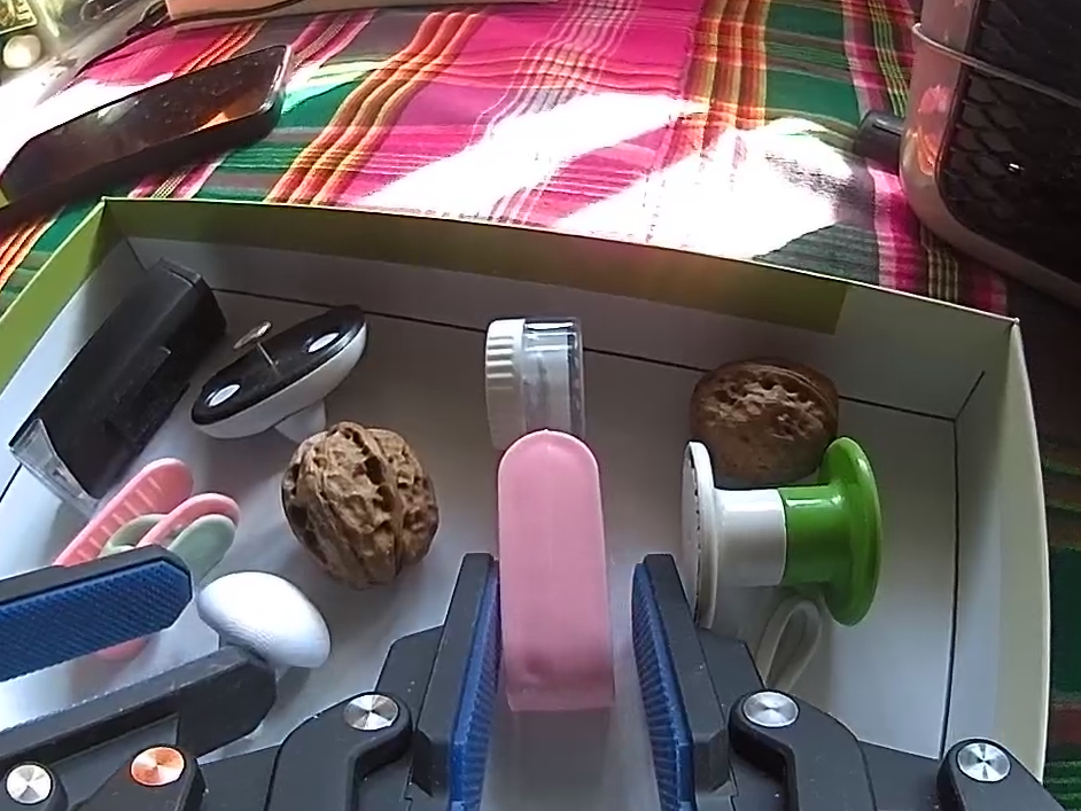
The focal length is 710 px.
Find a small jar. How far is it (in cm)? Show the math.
Pixel: (535, 374)
Edge pixels: (485, 386), (581, 378)
Span in the image = √((581 − 485)² + (386 − 378)²) = 96 px
Actual span ≈ 1.8 cm
Depth = focal length × actual span ÷ span in the image = 710 × 1.8 ÷ 96 = 13.3 cm
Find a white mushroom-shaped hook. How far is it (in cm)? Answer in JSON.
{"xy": [261, 618], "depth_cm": 11.0}
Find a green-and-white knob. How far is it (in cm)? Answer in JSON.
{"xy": [779, 529], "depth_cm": 11.0}
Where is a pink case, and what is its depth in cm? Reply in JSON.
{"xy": [555, 564], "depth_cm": 11.2}
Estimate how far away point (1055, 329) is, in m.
0.163
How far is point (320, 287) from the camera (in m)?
0.176
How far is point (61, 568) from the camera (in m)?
0.105
